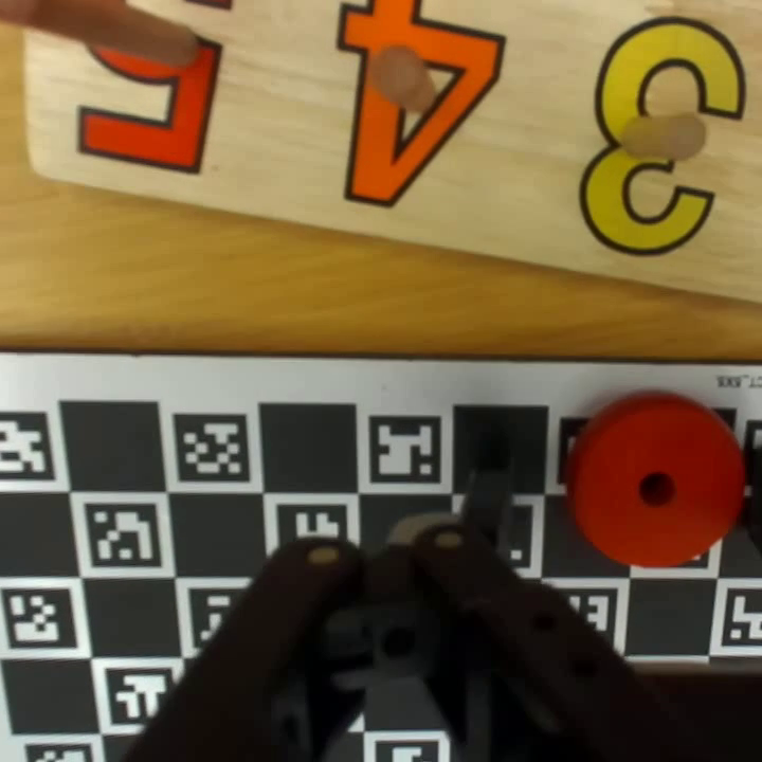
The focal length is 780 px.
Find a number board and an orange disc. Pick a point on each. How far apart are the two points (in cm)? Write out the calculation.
Number board: at (262, 133), depth: about 13.9 cm
Orange disc: at (657, 461), depth: about 15.6 cm
Difference in the image plane: about 9.6 cm
Depth difference = 15.6 - 13.9 = 1.7 cm
Distance = sqrt(difference in the image plane^2 + depth difference^2) = sqrt(9.6^2 + 1.7^2) = 9.7 cm
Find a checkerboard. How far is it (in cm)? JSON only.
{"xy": [126, 472], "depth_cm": 16.3}
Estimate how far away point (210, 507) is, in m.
0.17
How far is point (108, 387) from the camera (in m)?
0.16
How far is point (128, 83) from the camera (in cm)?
13.5
